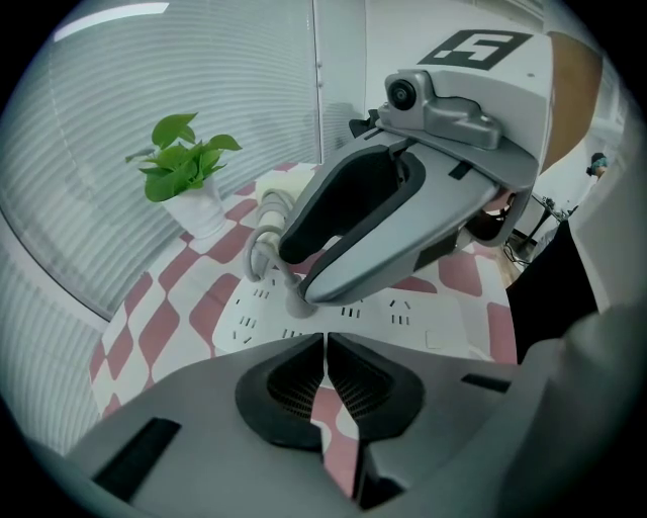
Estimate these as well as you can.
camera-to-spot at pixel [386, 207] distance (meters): 0.076
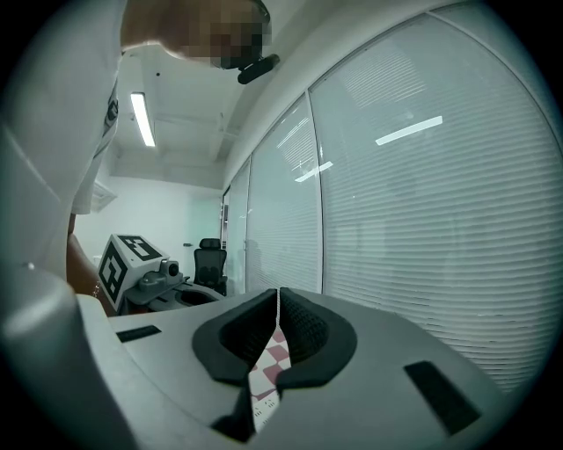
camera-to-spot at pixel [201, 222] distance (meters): 2.944
